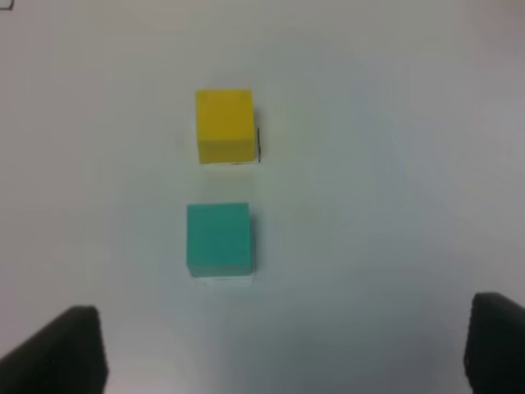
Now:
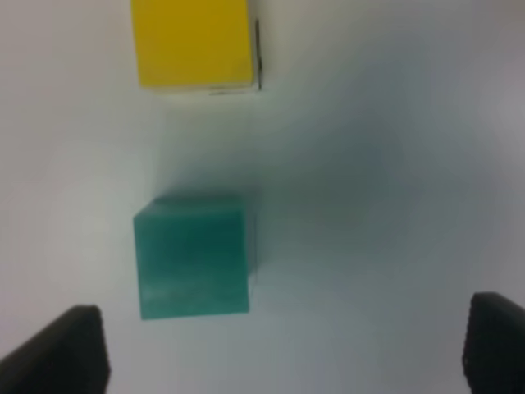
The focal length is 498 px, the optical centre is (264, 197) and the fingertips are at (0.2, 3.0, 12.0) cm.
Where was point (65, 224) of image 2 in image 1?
[139, 224]
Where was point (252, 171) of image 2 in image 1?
[254, 204]
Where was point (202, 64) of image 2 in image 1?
[228, 130]
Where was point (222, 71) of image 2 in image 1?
[239, 134]
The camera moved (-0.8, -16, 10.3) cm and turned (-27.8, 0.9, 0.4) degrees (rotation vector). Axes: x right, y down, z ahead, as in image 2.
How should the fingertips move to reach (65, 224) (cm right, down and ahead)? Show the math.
In image 1: (139, 224)
Lens distortion: small
With the camera's turn undone = (139, 224) rotated by (27.8, -0.9, -0.4) degrees = (117, -31)
Parallax in y = -31 - 224 = -255 px
Pixels from centre = -31 - 197 = -228 px
Depth = (focal length * move down - pixels from centre * move ahead) / parallax = (498 * (-16) - (-228) * 10.3) / (-255) = (-7968 - (-2348.4)) / (-255) = -5619.6 / (-255) = 22.0 cm
Right of the camera = (x - centre x) * depth / focal length = (65 - 264) * 22.0 / 498 = -8.8 cm
Down from the camera = (y - centre y) * depth / focal length = (224 - 197) * 22.0 / 498 = 1.2 cm
From the fingertips = (right, down, depth) - fingertips = (-8.8, 1.2, 22.0) - (0.2, 3.0, 12.0) = (-9.0, -1.8, 10.0) cm
Between the fingers? no
